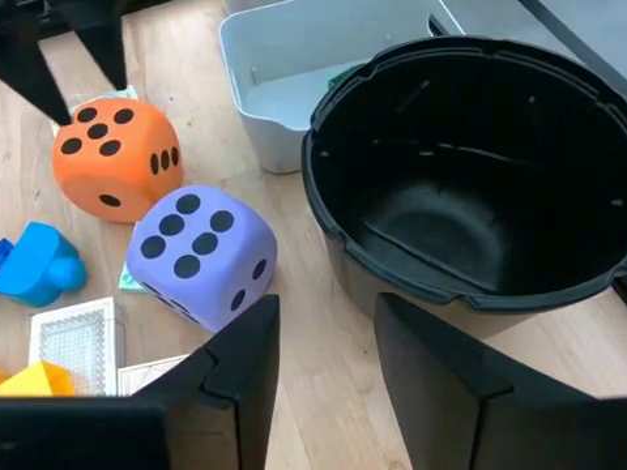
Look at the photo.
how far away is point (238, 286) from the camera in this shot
About 28.0 centimeters
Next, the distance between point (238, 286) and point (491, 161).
About 21.0 centimeters
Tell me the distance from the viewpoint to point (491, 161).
About 32.6 centimeters
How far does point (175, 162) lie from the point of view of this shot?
About 37.0 centimeters
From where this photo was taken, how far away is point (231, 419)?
About 5.4 centimeters
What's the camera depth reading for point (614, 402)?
About 3.9 centimeters
